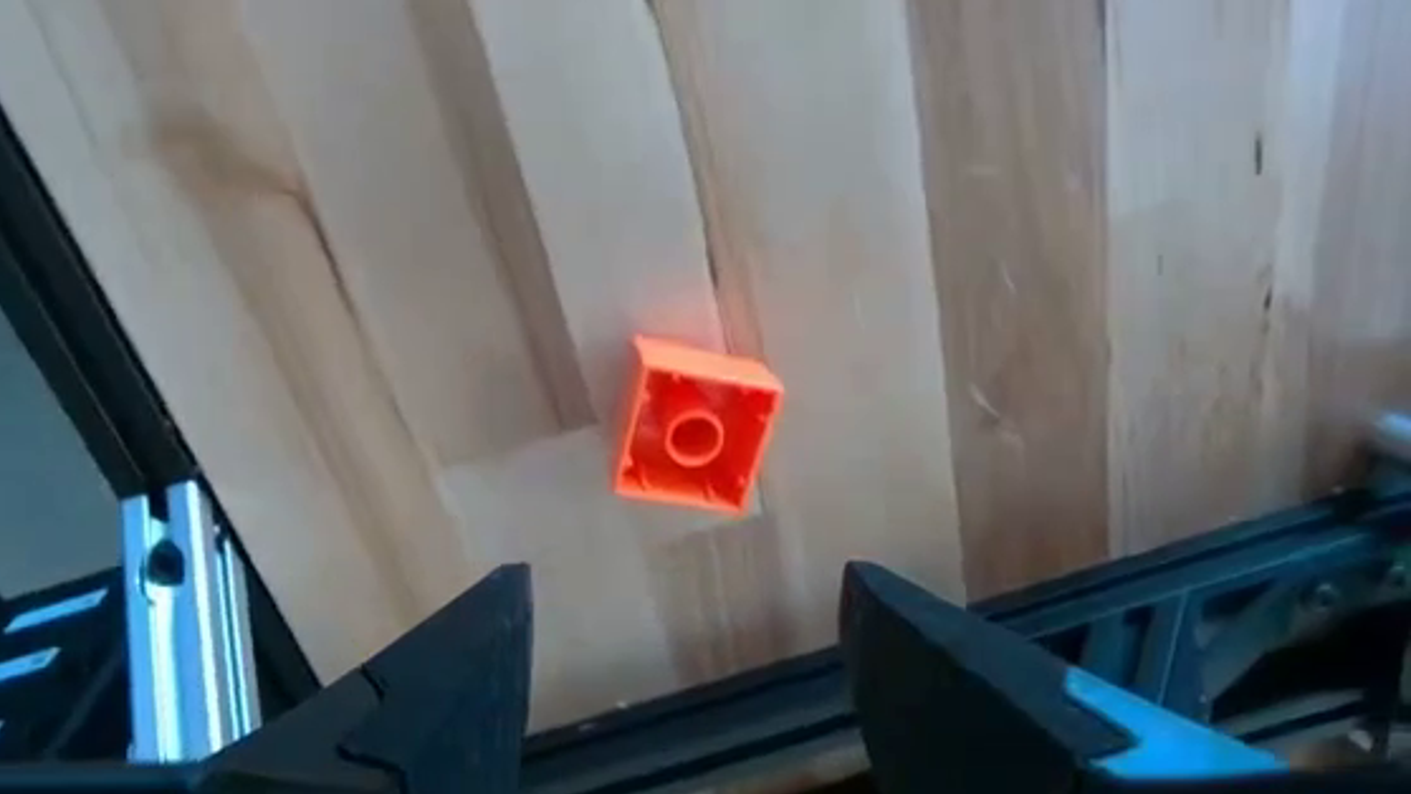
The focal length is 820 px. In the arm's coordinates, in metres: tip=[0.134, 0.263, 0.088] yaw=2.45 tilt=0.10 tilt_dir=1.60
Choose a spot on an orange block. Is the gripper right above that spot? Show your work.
Orange block: pixel (706, 395)
Spot straight below the gripper: (639, 384)
Gap right in the picture ≈ 0.016 m
Gap up in the picture ≈ -0.004 m
Picture right, in the arm's axes = (cos(yaw), sin(yaw)) = (cos(2.45), sin(2.45)) = (-0.770, 0.638)
Picture up, in the arm's axes = (-sin(yaw), cos(yaw)) = (-0.638, -0.770)
Move = gap right · picture right + gap up · picture up = 0.016 · (-0.770, 0.638) + (-0.004) · (-0.638, -0.770) = (-0.010, 0.013) m
New position = tip + move = (0.134, 0.263) + (-0.010, 0.013) = (0.124, 0.276) m
Length of the move = √((-0.010)² + 0.013²) = 0.016 m
Lined up (within 0.02 m)? 0.016 < 0.02, so yes
